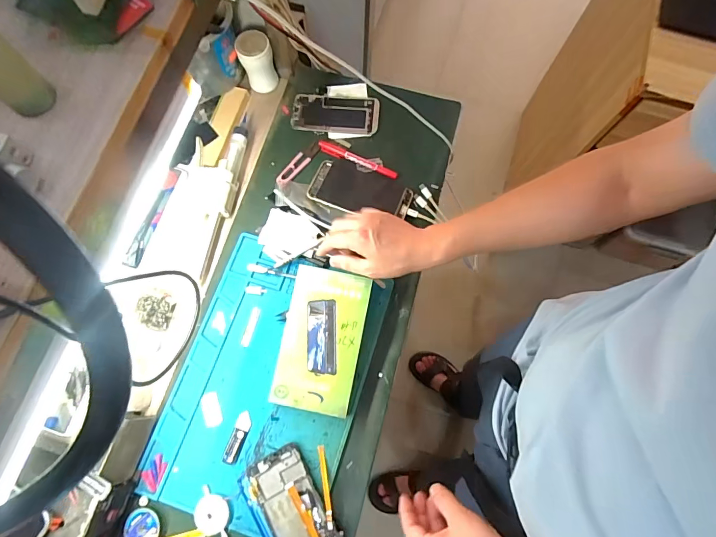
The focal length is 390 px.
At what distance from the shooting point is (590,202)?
396mm

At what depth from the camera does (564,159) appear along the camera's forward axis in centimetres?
102.0

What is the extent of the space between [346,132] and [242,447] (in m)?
0.50

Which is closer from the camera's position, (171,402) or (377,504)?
(171,402)

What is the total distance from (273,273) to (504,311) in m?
0.90

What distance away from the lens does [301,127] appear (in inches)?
25.70

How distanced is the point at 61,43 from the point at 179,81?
0.10 meters

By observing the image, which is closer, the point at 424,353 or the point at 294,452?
the point at 294,452

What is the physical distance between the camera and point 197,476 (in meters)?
0.51

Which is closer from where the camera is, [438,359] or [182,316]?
[182,316]

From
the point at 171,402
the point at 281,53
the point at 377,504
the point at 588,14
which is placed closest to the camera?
the point at 171,402

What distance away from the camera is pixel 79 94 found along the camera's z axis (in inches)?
13.15

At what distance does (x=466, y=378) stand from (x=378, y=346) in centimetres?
53.7

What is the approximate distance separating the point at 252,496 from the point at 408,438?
0.81 metres

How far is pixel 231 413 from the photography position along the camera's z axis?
1.749 ft

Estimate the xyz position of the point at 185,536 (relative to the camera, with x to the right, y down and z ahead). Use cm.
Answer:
(-21.8, 33.9, 49.4)

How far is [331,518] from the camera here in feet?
1.62

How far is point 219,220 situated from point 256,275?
10.5 cm

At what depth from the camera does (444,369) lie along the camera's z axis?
1244 millimetres

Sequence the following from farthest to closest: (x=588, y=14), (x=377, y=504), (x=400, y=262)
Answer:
1. (x=377, y=504)
2. (x=588, y=14)
3. (x=400, y=262)

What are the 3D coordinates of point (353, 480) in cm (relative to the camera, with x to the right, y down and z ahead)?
(-0.5, 27.9, 51.6)

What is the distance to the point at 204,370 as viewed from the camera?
548 millimetres

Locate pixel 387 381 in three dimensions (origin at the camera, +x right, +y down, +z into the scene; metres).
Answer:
(0.041, 0.157, 0.546)
